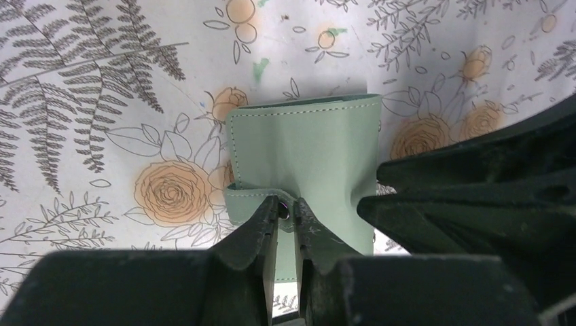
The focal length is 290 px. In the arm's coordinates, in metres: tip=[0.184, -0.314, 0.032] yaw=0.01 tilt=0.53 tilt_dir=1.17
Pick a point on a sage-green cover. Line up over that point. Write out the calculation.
Sage-green cover: at (303, 142)
Where the gripper would land: (277, 184)
Gap right in the image ≈ 0.009 m
Gap up in the image ≈ 0.031 m
Image right, in the arm's axes = (cos(yaw), sin(yaw)) = (cos(0.01), sin(0.01)) = (1.000, 0.010)
Image up, in the arm's axes = (-sin(yaw), cos(yaw)) = (-0.010, 1.000)
Move = gap right × image right + gap up × image up = 0.009 × (1.000, 0.010) + 0.031 × (-0.010, 1.000) = (0.009, 0.031) m
Target = tip + move = (0.184, -0.314) + (0.009, 0.031) = (0.193, -0.283) m
Length of the move = √(0.009² + 0.031²) = 0.032 m
Lined up to begin with (within 0.02 m)? 0.032 ≥ 0.02, so no
